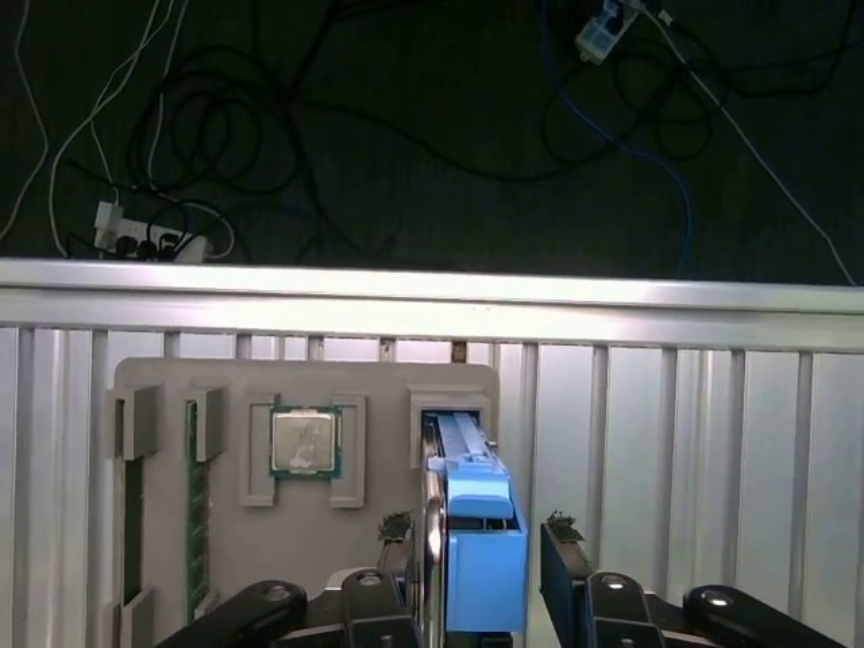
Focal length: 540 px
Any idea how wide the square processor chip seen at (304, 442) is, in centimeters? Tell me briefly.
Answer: The real width of the square processor chip seen at (304, 442) is roughly 3.4 cm.
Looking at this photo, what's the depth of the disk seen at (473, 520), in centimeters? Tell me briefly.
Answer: The z-distance from the camera to the disk seen at (473, 520) is 14.3 cm.
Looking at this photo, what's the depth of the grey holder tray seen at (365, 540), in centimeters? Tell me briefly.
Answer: The depth of the grey holder tray seen at (365, 540) is 29.0 cm.
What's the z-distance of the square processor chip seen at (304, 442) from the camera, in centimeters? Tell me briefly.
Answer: The distance between the lens and the square processor chip seen at (304, 442) is 27.7 cm.
